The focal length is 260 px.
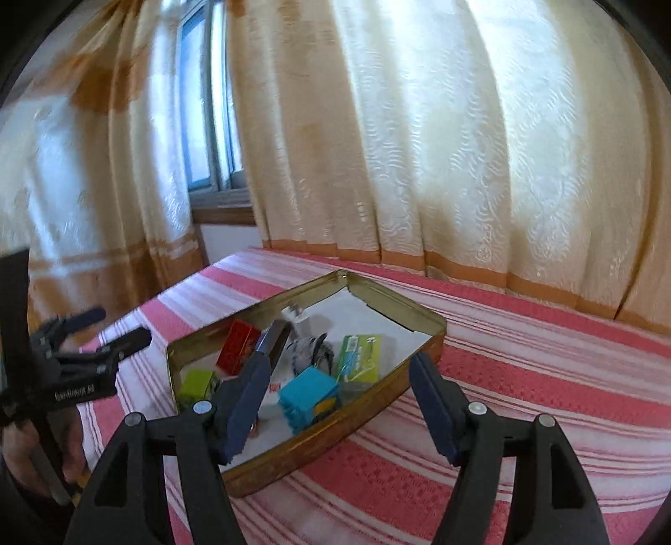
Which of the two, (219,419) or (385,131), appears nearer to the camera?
(219,419)

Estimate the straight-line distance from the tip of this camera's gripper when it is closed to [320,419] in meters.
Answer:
0.084

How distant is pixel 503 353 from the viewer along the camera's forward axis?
0.273 metres

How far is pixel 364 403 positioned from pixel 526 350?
238 millimetres

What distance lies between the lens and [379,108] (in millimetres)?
323

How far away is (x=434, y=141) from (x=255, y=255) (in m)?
0.485

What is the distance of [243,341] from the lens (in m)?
0.270

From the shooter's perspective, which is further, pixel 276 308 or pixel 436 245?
pixel 436 245

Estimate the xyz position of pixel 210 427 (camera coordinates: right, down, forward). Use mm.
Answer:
(-41, 44, 66)

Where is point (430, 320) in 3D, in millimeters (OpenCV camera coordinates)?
(109, 38, 290)

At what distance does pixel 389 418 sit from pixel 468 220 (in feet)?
1.042

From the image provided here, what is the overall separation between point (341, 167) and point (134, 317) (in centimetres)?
51.4

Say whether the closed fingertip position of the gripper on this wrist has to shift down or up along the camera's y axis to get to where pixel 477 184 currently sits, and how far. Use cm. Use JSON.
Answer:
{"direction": "up", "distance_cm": 19.3}

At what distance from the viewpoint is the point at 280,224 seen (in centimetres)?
59.4

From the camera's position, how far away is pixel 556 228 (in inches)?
11.14

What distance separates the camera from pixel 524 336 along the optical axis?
292 millimetres

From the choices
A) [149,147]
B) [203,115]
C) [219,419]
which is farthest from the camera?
[203,115]

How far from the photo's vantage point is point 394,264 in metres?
0.487

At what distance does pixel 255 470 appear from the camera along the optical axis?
15.0cm

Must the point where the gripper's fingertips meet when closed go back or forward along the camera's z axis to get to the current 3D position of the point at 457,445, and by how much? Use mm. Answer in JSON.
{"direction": "back", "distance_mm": 67}

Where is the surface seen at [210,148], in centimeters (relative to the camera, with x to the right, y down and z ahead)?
(-47.0, -51.4, 75.9)

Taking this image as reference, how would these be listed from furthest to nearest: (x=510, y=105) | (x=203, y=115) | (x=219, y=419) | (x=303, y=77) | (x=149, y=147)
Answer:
(x=203, y=115), (x=149, y=147), (x=303, y=77), (x=510, y=105), (x=219, y=419)

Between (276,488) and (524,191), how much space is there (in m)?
0.487

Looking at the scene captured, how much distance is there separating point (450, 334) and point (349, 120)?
1.243 feet

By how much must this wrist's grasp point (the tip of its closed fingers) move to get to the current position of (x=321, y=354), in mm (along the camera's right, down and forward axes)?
(-19, 31, 127)

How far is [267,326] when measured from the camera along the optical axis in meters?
0.349

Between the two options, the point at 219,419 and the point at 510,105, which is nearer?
the point at 219,419
